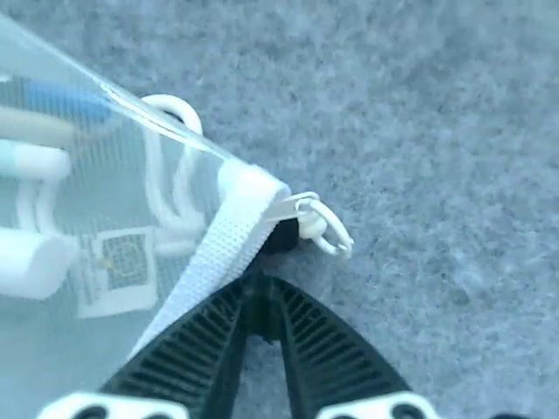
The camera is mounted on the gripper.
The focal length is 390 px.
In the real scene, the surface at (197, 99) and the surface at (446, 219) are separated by 98 millimeters, point to point.
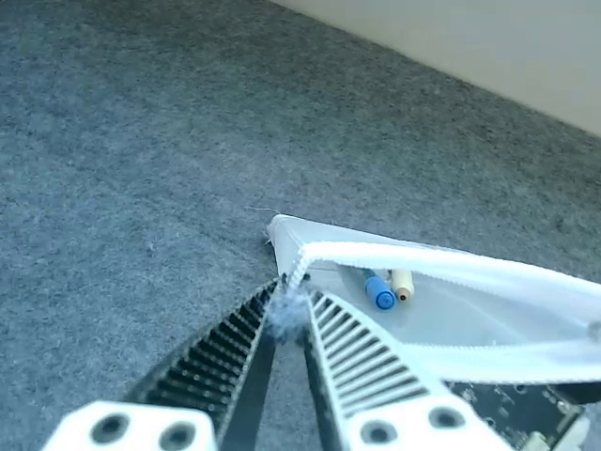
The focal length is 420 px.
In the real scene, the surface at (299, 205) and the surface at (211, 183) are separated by 72 millimeters, point to point.
